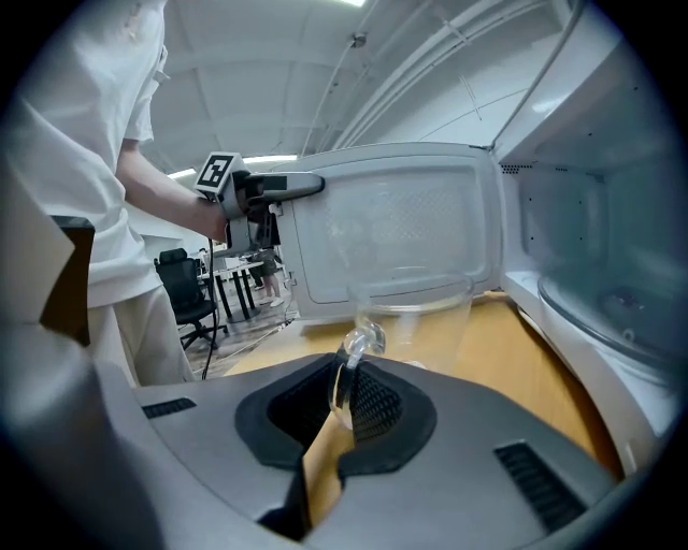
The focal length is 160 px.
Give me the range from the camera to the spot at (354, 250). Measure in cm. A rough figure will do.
23cm

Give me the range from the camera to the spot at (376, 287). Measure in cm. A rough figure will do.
23cm

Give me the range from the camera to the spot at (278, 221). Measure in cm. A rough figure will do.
22cm

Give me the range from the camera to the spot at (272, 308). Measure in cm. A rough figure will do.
242cm

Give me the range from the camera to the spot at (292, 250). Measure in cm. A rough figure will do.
23cm

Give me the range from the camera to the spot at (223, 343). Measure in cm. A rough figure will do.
159cm

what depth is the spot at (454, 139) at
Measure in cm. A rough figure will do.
135cm

